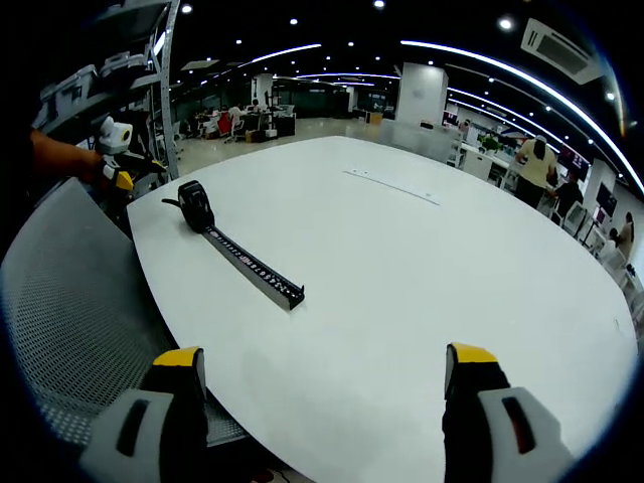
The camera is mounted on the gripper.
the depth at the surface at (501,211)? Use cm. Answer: 54.0
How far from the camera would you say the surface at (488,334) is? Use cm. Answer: 20.9
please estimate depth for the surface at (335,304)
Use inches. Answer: 9.9
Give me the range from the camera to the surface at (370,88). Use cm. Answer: 510.8
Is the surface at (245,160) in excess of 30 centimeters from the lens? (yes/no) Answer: yes
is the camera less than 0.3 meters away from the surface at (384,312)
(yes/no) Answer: yes
